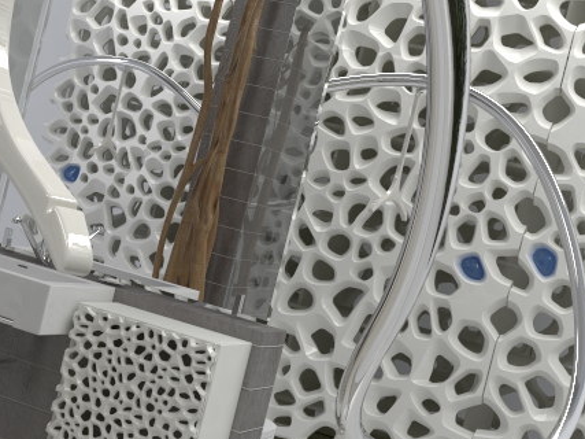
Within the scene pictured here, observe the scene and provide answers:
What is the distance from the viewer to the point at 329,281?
6.13 m

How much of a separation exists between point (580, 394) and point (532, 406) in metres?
1.69

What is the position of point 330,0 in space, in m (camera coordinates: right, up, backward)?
(0.12, 0.68, -3.79)

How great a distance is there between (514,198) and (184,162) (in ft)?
7.74

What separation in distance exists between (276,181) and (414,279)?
174 centimetres

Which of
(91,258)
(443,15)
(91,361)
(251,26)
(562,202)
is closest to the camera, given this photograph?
(91,258)

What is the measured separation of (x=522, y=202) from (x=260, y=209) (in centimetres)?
255

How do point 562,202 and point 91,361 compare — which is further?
point 562,202

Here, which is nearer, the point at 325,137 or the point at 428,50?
the point at 428,50

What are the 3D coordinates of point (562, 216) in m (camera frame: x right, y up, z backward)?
(1.03, 0.01, -4.67)

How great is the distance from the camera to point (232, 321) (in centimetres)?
371

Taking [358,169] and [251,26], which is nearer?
[251,26]

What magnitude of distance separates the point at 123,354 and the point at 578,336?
5.54 feet

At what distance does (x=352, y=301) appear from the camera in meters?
7.27

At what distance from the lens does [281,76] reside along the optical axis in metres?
3.83

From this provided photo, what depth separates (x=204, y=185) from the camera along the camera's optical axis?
3.90m

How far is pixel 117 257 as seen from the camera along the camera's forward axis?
3.99 meters

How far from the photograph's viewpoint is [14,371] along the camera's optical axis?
13.0 ft

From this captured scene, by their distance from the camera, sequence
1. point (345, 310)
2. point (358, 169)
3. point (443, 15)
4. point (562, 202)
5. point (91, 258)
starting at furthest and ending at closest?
point (345, 310) → point (358, 169) → point (562, 202) → point (443, 15) → point (91, 258)

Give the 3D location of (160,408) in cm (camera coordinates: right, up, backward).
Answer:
(-38, -54, -346)

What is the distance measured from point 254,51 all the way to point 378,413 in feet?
8.70

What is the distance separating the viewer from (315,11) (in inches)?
150

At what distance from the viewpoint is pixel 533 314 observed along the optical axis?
5.77 metres
